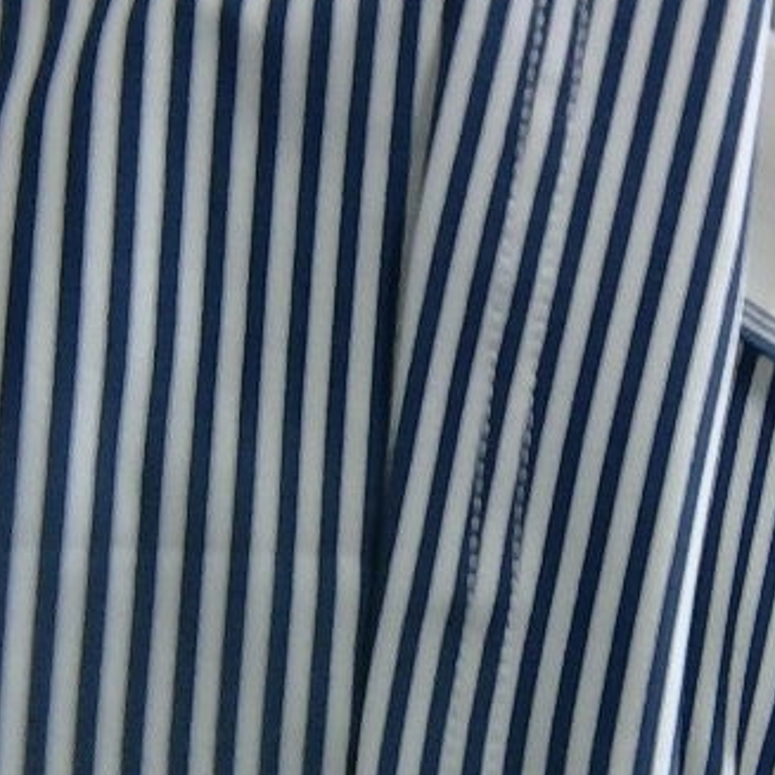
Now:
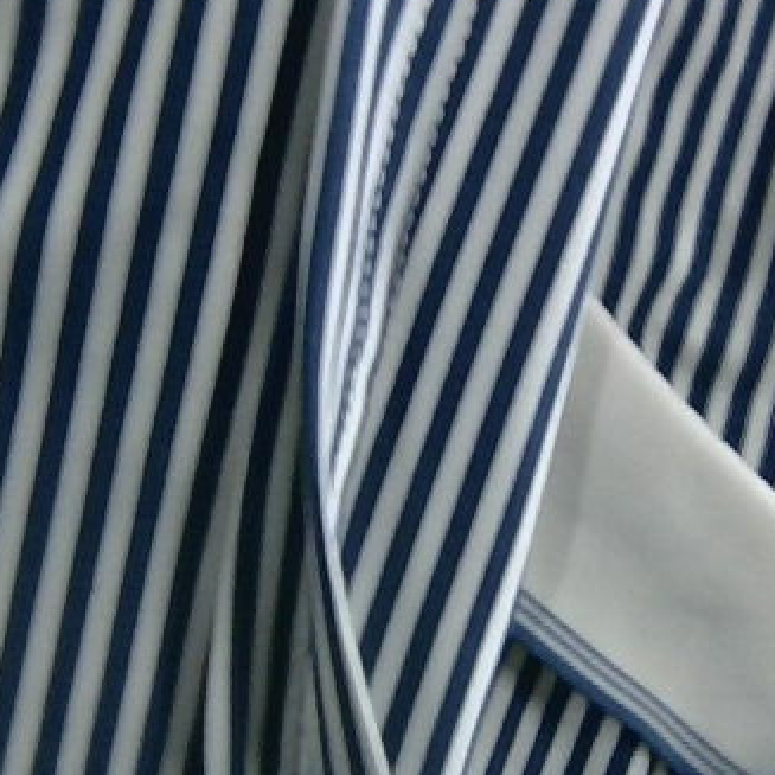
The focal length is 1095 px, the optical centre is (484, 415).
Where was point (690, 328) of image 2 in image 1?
out of view
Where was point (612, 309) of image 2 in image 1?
out of view
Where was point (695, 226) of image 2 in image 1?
out of view
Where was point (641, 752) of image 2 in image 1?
out of view
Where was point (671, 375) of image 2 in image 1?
out of view
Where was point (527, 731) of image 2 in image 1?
out of view
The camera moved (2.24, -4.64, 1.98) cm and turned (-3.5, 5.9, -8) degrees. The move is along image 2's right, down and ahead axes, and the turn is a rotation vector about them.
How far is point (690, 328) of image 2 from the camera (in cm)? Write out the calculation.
Same point in image 1: out of view, so can't triangulate
Estimated depth ≈ 16.1 cm
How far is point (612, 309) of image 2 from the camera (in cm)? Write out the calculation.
Same point in image 1: out of view, so can't triangulate
Estimated depth ≈ 15.8 cm
